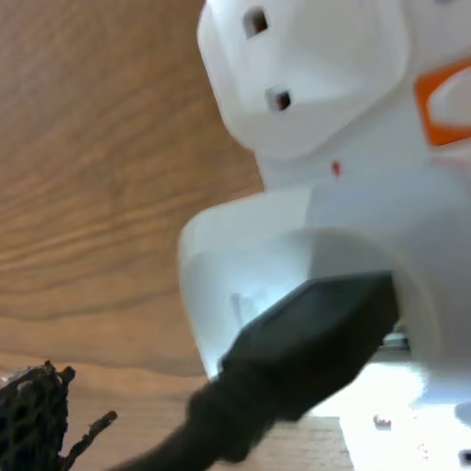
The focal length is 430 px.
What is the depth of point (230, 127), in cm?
11.1
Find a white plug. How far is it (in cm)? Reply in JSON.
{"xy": [306, 59], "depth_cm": 9.5}
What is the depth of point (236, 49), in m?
0.10
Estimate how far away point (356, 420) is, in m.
0.12
